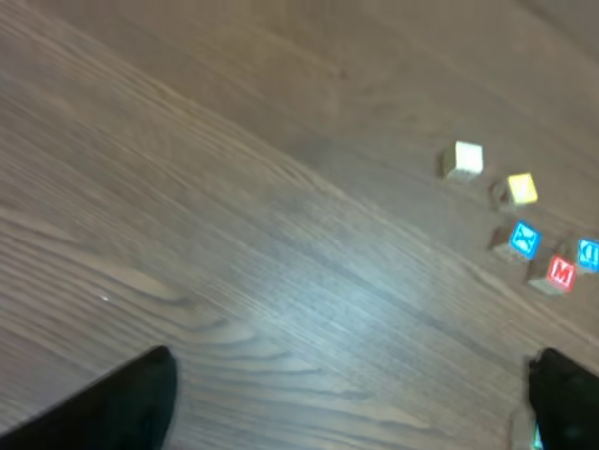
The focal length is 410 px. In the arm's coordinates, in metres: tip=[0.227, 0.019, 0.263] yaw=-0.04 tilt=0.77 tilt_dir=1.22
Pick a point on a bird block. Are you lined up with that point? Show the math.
Bird block: pixel (464, 155)
Spot straight below the gripper: (257, 346)
Error right in the image ≈ 0.194 m
Error up in the image ≈ 0.190 m
Image right, in the arm's axes = (cos(yaw), sin(yaw)) = (cos(-0.04), sin(-0.04)) = (0.999, -0.040)
Image up, in the arm's axes = (-sin(yaw), cos(yaw)) = (0.040, 0.999)
Move = error right * image right + error up * image up = 0.194 * (0.999, -0.040) + 0.190 * (0.040, 0.999) = (0.201, 0.182) m
New position = tip + move = (0.227, 0.019) + (0.201, 0.182) = (0.428, 0.201) m
Distance to move = sqrt(0.201^2 + 0.182^2) = 0.271 m
Lined up (within 0.02 m)? 0.271 >= 0.02, so no
